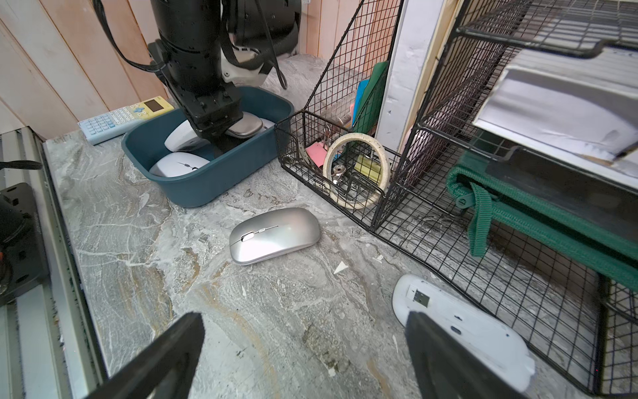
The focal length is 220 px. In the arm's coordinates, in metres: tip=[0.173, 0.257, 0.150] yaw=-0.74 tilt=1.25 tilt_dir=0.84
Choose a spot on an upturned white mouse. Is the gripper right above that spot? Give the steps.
Upturned white mouse: at (463, 324)
Spot straight below the gripper: (311, 381)
Gap right in the picture ≈ 0.137 m
Gap up in the picture ≈ 0.036 m
Picture right, in the arm's axes = (cos(yaw), sin(yaw)) = (cos(-0.74), sin(-0.74)) = (0.738, -0.674)
Picture up, in the arm's axes = (-sin(yaw), cos(yaw)) = (0.674, 0.738)
Move = gap right × picture right + gap up × picture up = 0.137 × (0.738, -0.674) + 0.036 × (0.674, 0.738) = (0.125, -0.066) m
Goal = tip + move = (0.173, 0.257) + (0.125, -0.066) = (0.298, 0.191) m
Length of the move = √(0.125² + (-0.066)²) = 0.141 m
Lined up (within 0.02 m)? 0.141 ≥ 0.02, so no
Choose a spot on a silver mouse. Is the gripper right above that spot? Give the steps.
Silver mouse: at (274, 234)
Spot straight below the gripper: (311, 381)
Gap right in the picture ≈ -0.043 m
Gap up in the picture ≈ 0.126 m
Picture right, in the arm's axes = (cos(yaw), sin(yaw)) = (cos(-0.74), sin(-0.74)) = (0.738, -0.674)
Picture up, in the arm's axes = (-sin(yaw), cos(yaw)) = (0.674, 0.738)
Move = gap right × picture right + gap up × picture up = -0.043 × (0.738, -0.674) + 0.126 × (0.674, 0.738) = (0.053, 0.122) m
Goal = tip + move = (0.173, 0.257) + (0.053, 0.122) = (0.226, 0.379) m
Length of the move = √(0.053² + 0.122²) = 0.133 m
Lined up (within 0.02 m)? 0.133 ≥ 0.02, so no
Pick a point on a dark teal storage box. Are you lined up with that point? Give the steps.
Dark teal storage box: at (193, 186)
Spot straight below the gripper: (311, 381)
Gap right in the picture ≈ -0.152 m
Gap up in the picture ≈ 0.182 m
Picture right, in the arm's axes = (cos(yaw), sin(yaw)) = (cos(-0.74), sin(-0.74)) = (0.738, -0.674)
Picture up, in the arm's axes = (-sin(yaw), cos(yaw)) = (0.674, 0.738)
Move = gap right × picture right + gap up × picture up = -0.152 × (0.738, -0.674) + 0.182 × (0.674, 0.738) = (0.010, 0.237) m
Goal = tip + move = (0.173, 0.257) + (0.010, 0.237) = (0.183, 0.494) m
Length of the move = √(0.010² + 0.237²) = 0.237 m
Lined up (within 0.02 m)? 0.237 ≥ 0.02, so no
